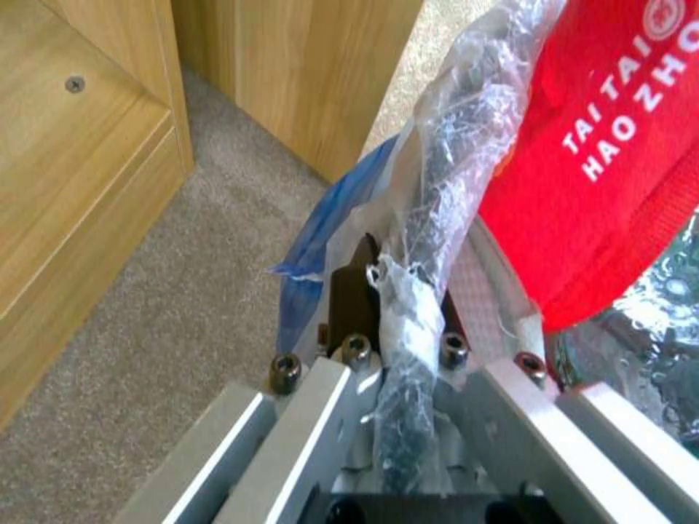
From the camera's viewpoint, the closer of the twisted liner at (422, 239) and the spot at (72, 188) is the twisted liner at (422, 239).
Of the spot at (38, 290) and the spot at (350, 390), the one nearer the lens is the spot at (350, 390).
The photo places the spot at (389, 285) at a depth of 11 centimeters.
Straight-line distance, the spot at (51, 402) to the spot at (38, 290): 7 centimeters.
